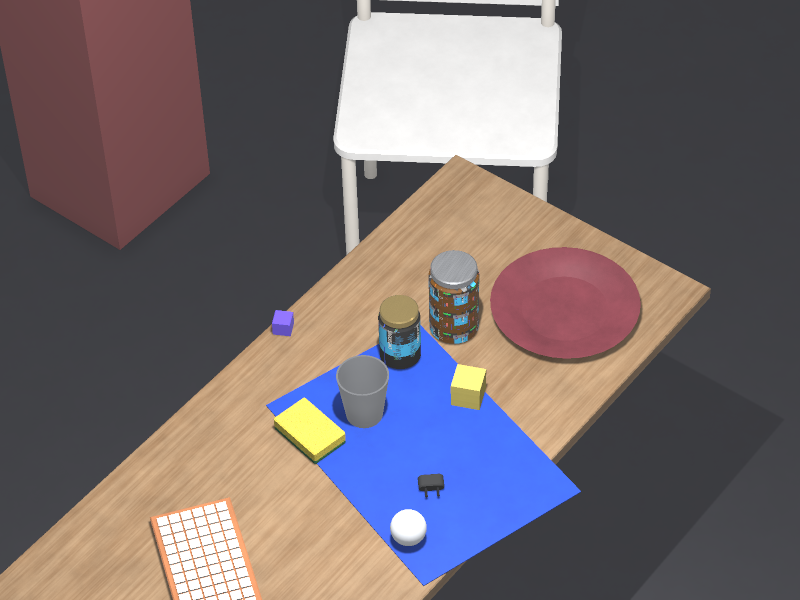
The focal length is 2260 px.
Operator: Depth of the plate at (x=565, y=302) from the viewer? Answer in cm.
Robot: Approx. 385 cm
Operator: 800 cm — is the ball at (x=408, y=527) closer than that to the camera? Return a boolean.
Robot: True
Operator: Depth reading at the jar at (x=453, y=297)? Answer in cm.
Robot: Approx. 370 cm
